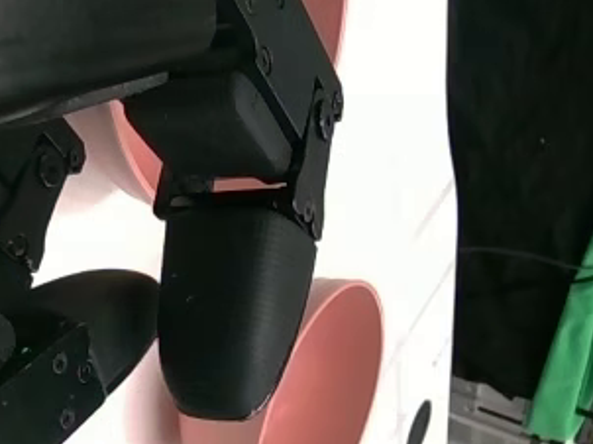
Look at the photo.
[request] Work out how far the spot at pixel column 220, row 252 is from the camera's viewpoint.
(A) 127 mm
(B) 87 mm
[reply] A
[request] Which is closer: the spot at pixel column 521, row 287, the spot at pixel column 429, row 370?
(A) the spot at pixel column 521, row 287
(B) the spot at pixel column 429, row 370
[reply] B
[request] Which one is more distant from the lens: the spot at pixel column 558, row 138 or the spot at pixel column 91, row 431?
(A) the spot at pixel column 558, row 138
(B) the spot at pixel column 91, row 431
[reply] A
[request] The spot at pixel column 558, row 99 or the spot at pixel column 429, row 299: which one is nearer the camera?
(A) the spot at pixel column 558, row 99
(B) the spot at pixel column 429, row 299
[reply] B
